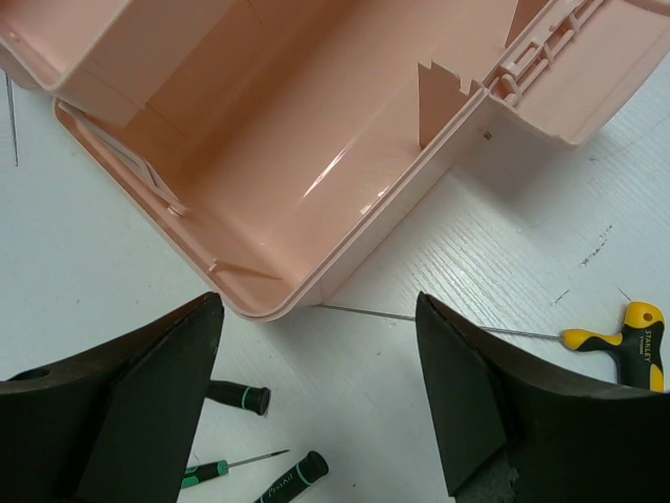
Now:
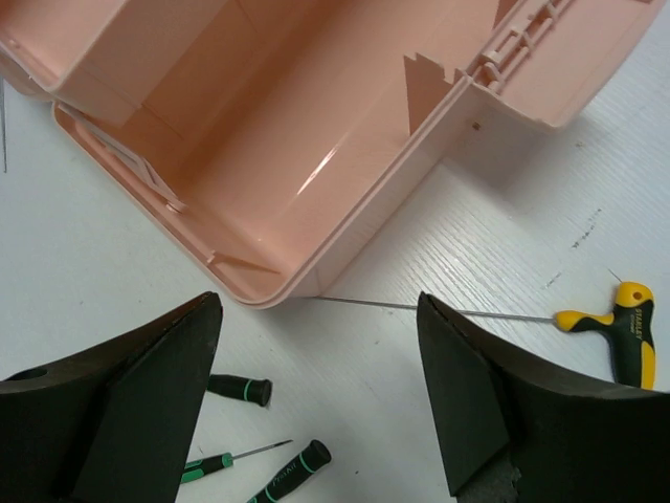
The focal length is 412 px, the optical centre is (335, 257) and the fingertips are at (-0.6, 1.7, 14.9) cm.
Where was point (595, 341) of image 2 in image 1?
[602, 362]
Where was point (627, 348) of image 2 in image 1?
[635, 370]
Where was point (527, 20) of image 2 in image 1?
[548, 31]
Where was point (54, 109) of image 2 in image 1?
[55, 106]
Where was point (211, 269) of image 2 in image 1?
[213, 278]
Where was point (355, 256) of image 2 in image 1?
[359, 264]
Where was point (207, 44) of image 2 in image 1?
[215, 42]
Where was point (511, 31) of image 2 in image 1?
[531, 43]
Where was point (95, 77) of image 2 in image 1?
[98, 76]
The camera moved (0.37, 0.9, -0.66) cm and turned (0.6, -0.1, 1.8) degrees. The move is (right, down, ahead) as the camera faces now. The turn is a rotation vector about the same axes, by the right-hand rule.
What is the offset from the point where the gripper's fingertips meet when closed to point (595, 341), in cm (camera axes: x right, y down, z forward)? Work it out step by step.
In image 1: (602, 362)
Lens distortion: small
With the camera's turn undone = (602, 362) rotated by (-0.6, 0.1, -1.8) degrees = (607, 358)
Shift in y = 358 - 341 = 17 px
Pixels from centre = 358 - 257 = 101 px
Depth = (focal length · move down - pixels from centre · move ahead) / shift = (412 · 0.9 - 101 · (-0.66)) / 17 = (370.8 - (-66.66)) / 17 = 437.46 / 17 = 25.7 cm
Right of the camera ≈ 16.4 cm
Down from the camera ≈ 5.3 cm
From the fingertips = (right, down, depth) - fingertips = (16.4, 5.3, 25.7) - (-0.6, 1.7, 14.9) = (17.0, 3.6, 10.8) cm
Between the fingers? no
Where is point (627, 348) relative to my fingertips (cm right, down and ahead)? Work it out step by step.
In image 1: (635, 370)
Lens distortion: small
With the camera's turn undone = (635, 370) rotated by (-0.6, 0.1, -1.8) degrees = (640, 365)
Shift in y = 365 - 348 = 17 px
Pixels from centre = 365 - 257 = 108 px
Depth = (focal length · move down - pixels from centre · move ahead) / shift = (412 · 0.9 - 108 · (-0.66)) / 17 = (370.8 - (-71.28)) / 17 = 442.08 / 17 = 26.0 cm
Right of the camera ≈ 18.8 cm
Down from the camera ≈ 5.8 cm
From the fingertips = (right, down, depth) - fingertips = (18.8, 5.8, 26.0) - (-0.6, 1.7, 14.9) = (19.4, 4.1, 11.1) cm
Between the fingers? no
